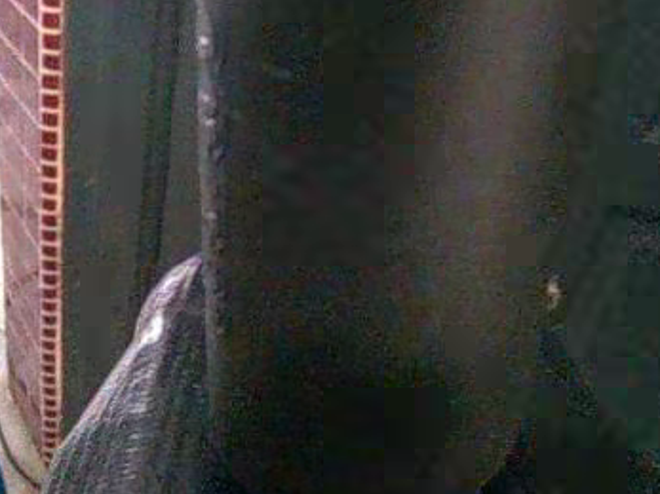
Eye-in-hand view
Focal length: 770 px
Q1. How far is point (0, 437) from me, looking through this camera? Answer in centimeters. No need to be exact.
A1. 101 cm.

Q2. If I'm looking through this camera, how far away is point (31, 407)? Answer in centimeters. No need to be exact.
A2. 96 cm.

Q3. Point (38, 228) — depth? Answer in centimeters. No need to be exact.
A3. 76 cm.

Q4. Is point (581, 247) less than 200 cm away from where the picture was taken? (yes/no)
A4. Yes.

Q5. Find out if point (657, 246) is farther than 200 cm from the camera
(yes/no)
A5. No.

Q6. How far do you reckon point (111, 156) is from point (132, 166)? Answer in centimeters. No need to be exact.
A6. 3 cm.

